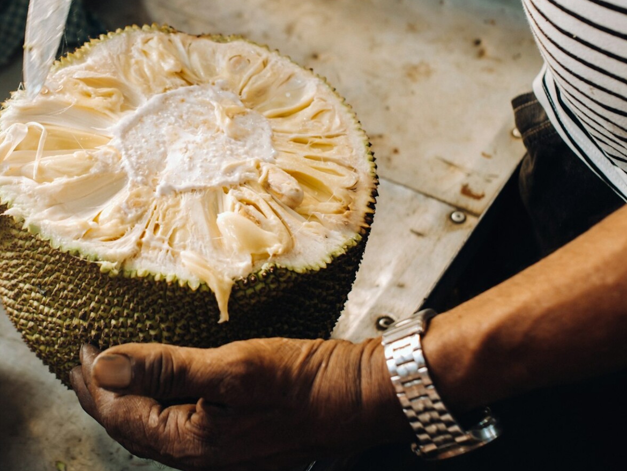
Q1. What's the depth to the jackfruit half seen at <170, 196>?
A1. Estimated at 0.549 m.

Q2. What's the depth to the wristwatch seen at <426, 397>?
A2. Estimated at 0.473 m.

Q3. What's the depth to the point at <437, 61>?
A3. Estimated at 0.851 m.

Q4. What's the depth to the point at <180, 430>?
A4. Estimated at 0.511 m.

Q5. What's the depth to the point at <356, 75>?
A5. Estimated at 0.844 m.

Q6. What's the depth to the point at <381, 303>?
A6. Estimated at 0.688 m.

